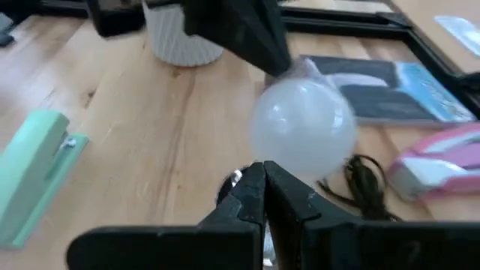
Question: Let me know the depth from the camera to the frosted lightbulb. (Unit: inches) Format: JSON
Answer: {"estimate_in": 5}

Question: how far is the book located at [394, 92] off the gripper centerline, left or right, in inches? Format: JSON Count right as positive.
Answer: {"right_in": 9}

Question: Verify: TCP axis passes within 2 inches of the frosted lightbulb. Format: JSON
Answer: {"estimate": true}

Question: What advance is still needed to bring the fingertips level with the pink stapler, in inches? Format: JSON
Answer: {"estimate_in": 5}

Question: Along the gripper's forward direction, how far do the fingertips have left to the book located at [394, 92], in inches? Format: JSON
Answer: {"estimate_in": 10}

